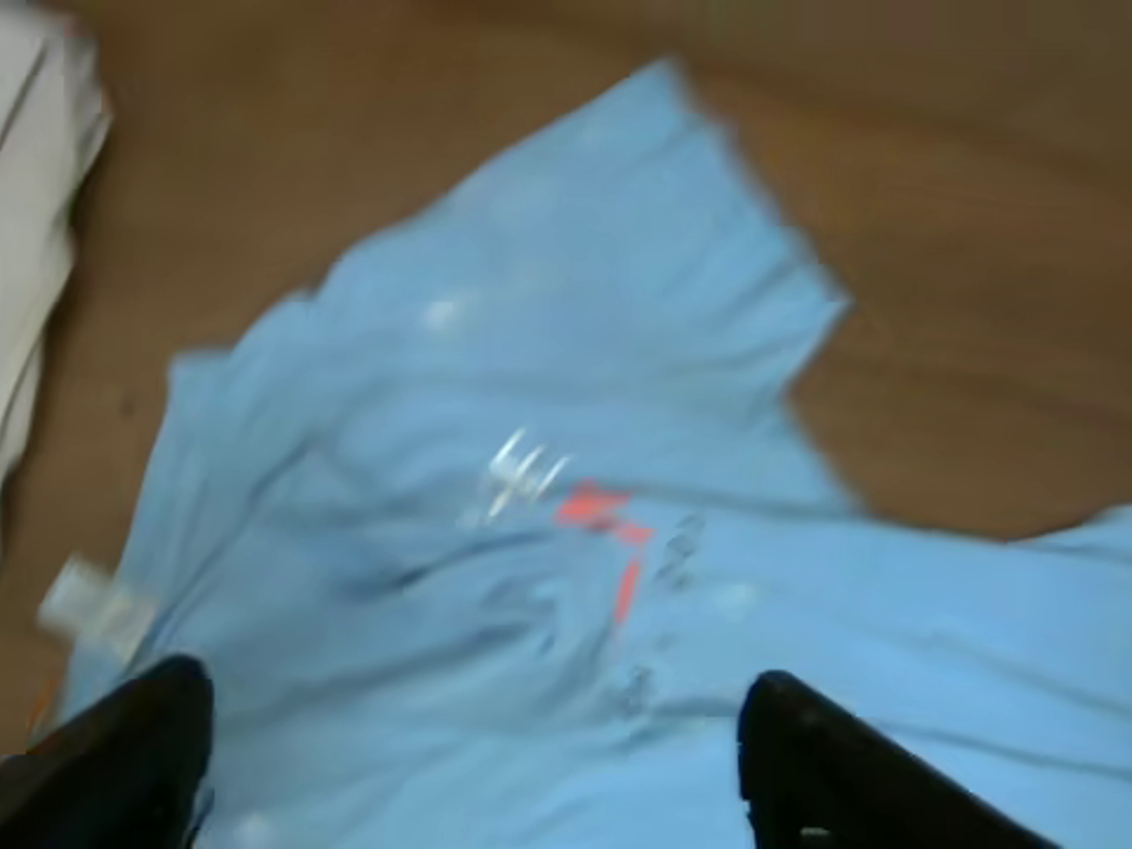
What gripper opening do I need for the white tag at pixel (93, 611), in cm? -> 3.0 cm wide.
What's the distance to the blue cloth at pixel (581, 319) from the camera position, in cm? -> I'd say 41.0 cm.
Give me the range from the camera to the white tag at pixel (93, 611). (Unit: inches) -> About 13.7 in from the camera.
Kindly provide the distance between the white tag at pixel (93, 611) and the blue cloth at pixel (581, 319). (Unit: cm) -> ~27.8 cm
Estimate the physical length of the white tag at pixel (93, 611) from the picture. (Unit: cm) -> About 4.9 cm.
